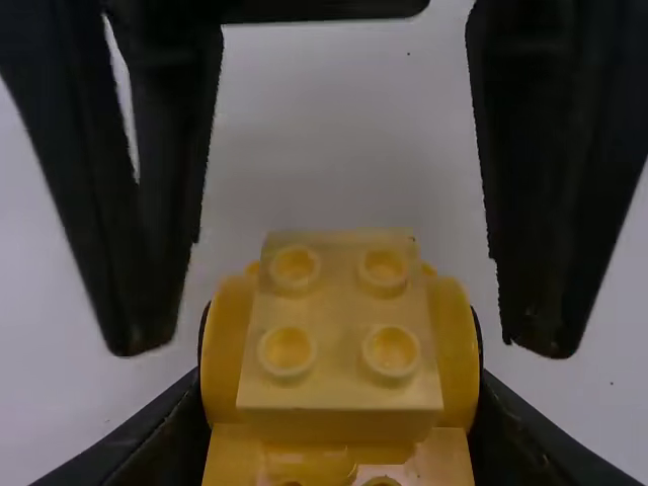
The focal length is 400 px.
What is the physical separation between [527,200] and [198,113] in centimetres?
6.6

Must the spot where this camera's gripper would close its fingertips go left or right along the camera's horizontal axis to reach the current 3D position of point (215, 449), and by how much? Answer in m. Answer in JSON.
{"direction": "left", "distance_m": 0.018}

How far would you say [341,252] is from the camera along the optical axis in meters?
0.074

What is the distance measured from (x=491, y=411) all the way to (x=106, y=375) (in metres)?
0.096

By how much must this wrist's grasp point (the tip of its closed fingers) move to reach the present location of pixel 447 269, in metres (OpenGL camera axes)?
(0.036, 0.027, -0.033)

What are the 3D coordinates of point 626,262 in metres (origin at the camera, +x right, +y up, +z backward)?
(0.099, -0.005, -0.131)

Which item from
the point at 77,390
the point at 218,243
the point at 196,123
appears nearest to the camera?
the point at 196,123

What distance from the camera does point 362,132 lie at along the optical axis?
0.170 metres

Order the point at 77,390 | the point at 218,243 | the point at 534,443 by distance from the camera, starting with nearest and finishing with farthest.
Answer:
1. the point at 534,443
2. the point at 77,390
3. the point at 218,243

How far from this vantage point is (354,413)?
0.190 ft

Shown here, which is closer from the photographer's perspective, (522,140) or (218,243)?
(522,140)

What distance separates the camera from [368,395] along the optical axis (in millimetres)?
58

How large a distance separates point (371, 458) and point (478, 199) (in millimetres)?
108

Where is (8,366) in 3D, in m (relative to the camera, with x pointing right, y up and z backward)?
(-0.088, -0.032, -0.106)

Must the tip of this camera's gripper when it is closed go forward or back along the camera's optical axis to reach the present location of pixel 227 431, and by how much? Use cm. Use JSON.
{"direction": "back", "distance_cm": 3.1}

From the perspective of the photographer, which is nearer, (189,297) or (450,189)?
(189,297)

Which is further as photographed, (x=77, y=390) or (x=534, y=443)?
(x=77, y=390)

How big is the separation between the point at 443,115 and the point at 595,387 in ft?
0.403

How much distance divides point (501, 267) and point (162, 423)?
0.202 ft

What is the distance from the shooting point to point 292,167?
156 millimetres

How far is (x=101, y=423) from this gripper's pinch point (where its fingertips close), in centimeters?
5.9

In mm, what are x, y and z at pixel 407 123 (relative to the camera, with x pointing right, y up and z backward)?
(33, 55, -175)

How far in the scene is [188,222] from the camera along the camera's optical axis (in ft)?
0.245

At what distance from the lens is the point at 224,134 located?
0.167 m

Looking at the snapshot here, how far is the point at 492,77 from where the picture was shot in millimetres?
78

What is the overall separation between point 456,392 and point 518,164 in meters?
0.043

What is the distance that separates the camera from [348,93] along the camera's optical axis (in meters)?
0.188
